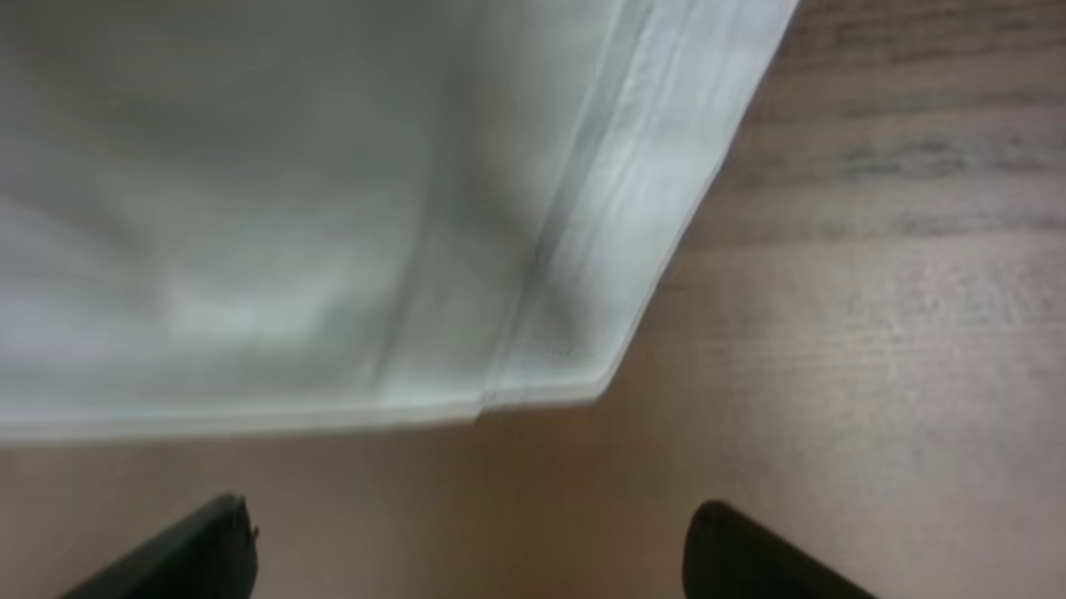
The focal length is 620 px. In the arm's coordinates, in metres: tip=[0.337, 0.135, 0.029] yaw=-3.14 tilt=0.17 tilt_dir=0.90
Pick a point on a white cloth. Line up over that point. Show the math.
White cloth: pixel (280, 194)
Going straight down, the gripper lands at: (489, 376)
Offset right in the picture ~ -0.037 m
Offset up in the picture ~ 0.038 m
Picture right, in the arm's axes = (cos(yaw), sin(yaw)) = (cos(-3.14), sin(-3.14)) = (-1.000, -0.002)
Picture up, in the arm's axes = (-sin(yaw), cos(yaw)) = (0.002, -1.000)
Move = offset right * picture right + offset up * picture up = -0.037 * (-1.000, -0.002) + 0.038 * (0.002, -1.000) = (0.037, -0.038) m
New position = tip + move = (0.337, 0.135) + (0.037, -0.038) = (0.374, 0.097) m
Length of the move = sqrt(0.037**2 + (-0.038)**2) = 0.053 m
Already lined up (within 0.02 m)? 0.053 >= 0.02, so no
